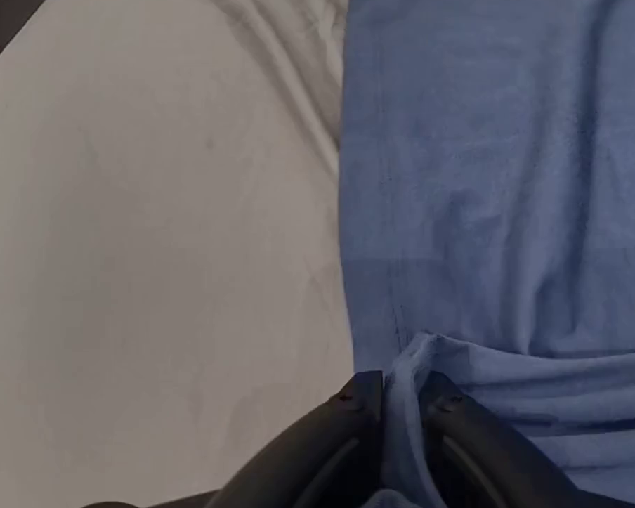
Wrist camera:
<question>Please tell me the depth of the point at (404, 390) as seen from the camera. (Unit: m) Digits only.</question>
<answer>0.102</answer>
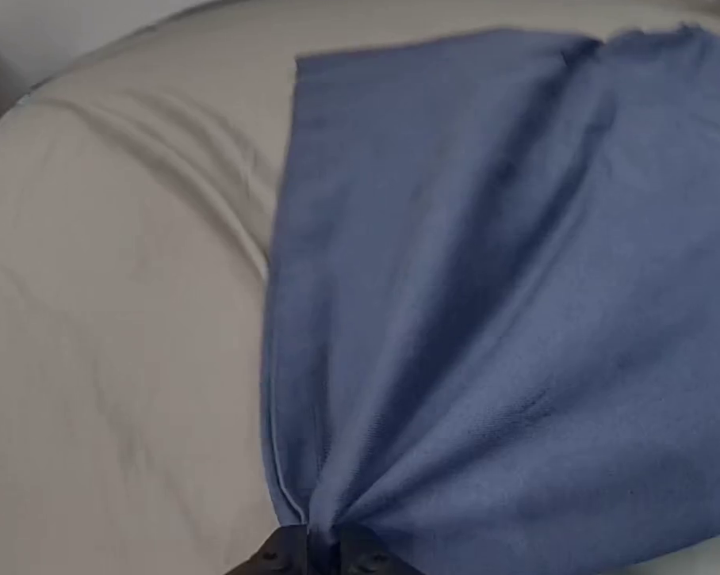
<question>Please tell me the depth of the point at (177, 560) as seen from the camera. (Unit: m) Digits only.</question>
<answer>0.121</answer>
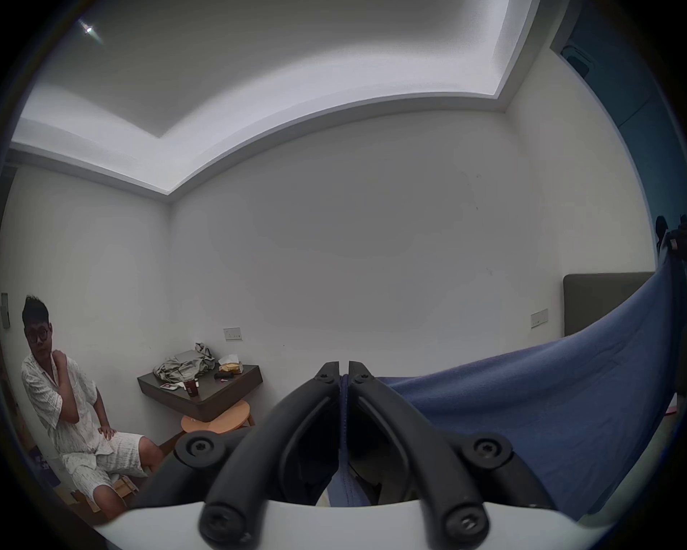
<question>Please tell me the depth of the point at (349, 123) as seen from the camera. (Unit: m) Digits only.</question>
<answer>1.240</answer>
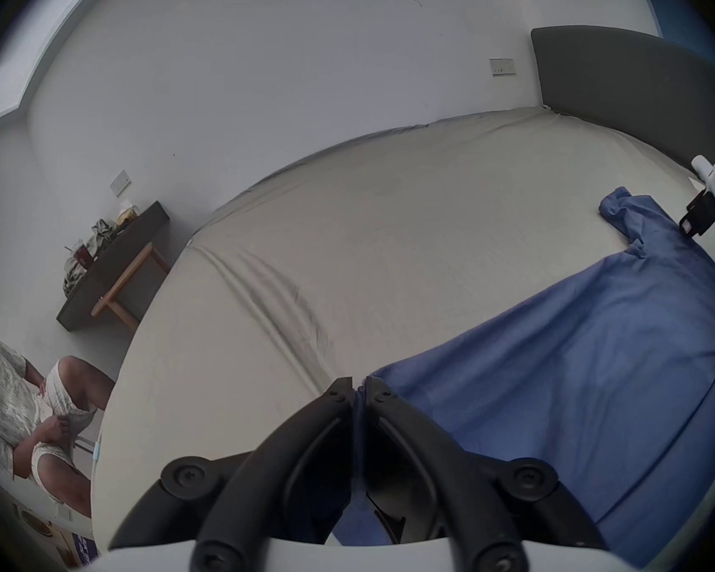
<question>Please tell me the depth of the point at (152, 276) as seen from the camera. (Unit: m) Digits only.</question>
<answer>0.945</answer>
